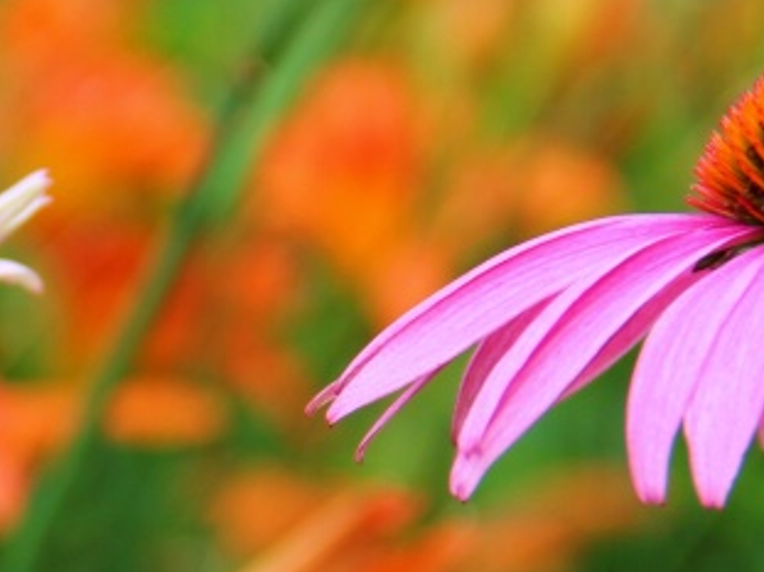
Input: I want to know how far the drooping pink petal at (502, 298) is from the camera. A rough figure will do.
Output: Roughly 297 mm
